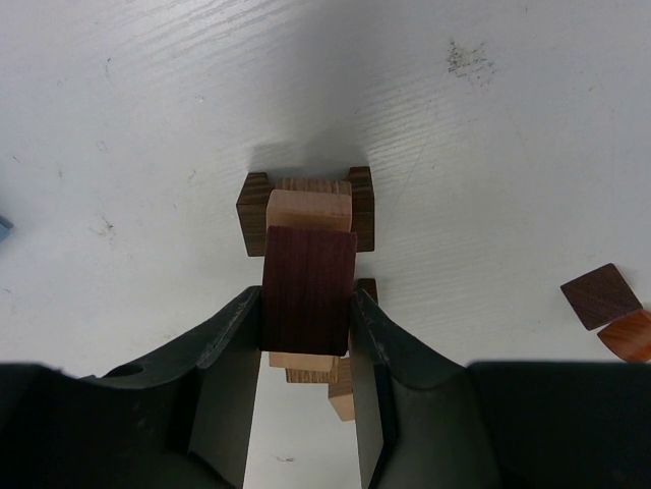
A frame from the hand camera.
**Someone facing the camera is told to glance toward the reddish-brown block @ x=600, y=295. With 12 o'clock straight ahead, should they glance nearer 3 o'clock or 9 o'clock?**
9 o'clock

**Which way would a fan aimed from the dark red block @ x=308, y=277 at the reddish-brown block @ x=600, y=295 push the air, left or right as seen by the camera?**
Right

